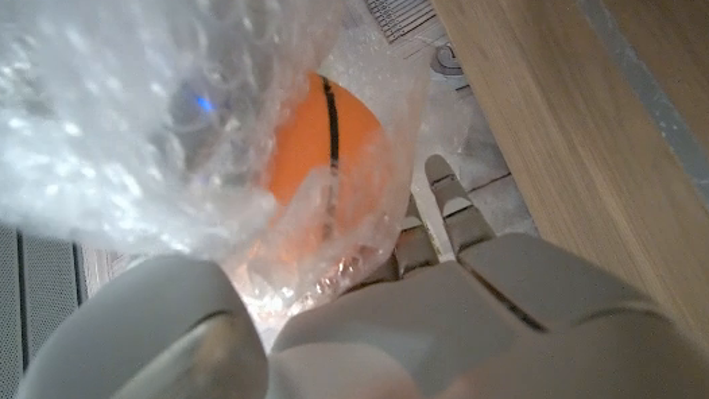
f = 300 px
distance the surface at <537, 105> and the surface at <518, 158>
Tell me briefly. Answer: Around 4.1 inches, point to point.
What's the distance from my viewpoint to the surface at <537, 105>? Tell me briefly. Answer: That's 14.8 inches.
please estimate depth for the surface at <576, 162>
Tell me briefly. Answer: 13.5 inches.
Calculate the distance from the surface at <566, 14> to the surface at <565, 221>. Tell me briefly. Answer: About 9.0 inches apart.
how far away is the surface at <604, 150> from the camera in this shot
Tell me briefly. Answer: 11.8 inches or so.
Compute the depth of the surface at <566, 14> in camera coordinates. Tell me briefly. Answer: Depth: 11.2 inches.
